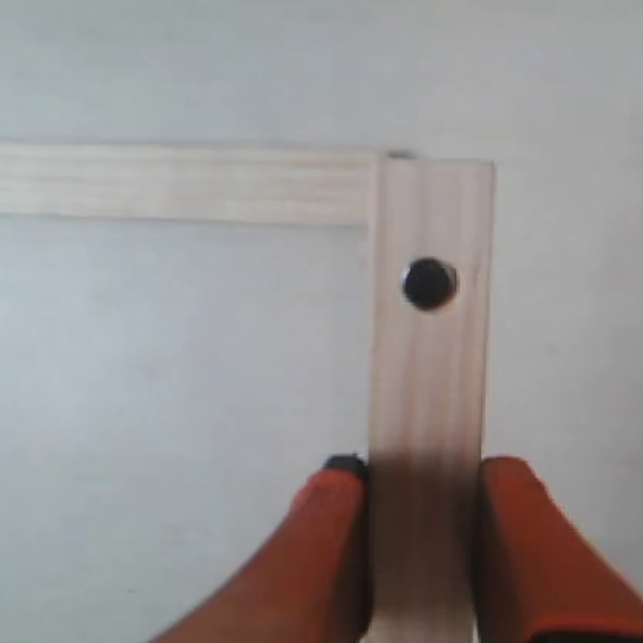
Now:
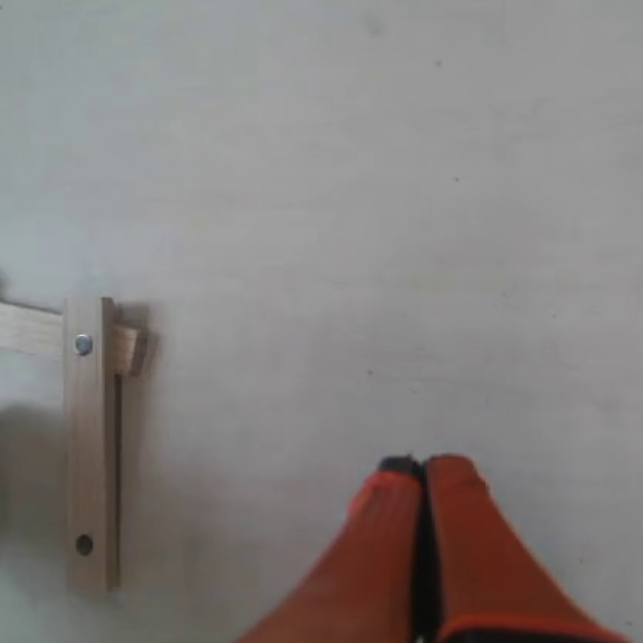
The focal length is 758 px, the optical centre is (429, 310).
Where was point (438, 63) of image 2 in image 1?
out of view
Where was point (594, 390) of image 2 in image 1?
out of view
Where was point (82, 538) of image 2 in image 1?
hidden
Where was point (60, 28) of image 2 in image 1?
out of view
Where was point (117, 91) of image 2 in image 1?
out of view
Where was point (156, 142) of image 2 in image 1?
out of view
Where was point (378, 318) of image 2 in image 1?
out of view
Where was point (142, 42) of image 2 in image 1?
out of view
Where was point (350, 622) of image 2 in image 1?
on the gripper
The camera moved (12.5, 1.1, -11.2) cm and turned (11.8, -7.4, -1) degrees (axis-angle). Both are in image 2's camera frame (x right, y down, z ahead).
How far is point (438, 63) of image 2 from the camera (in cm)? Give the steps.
Same point in image 1: out of view, so can't triangulate
Depth by eye ≈ 28.5 cm
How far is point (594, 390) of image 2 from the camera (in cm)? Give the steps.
Same point in image 1: out of view, so can't triangulate
Depth by eye ≈ 25.8 cm
